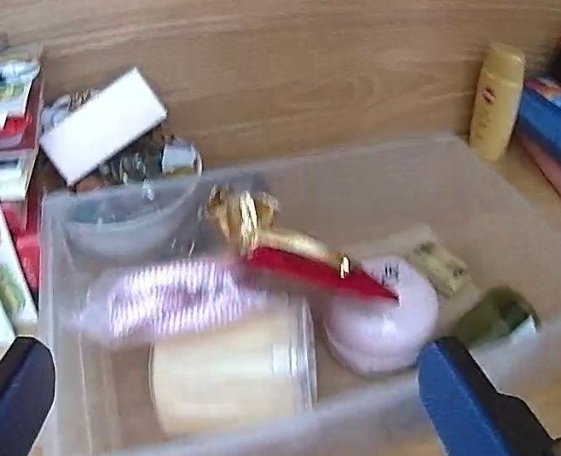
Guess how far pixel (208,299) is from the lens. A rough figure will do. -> 210 mm or so.
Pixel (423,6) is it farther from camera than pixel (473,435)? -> Yes
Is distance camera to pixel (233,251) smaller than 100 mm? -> No
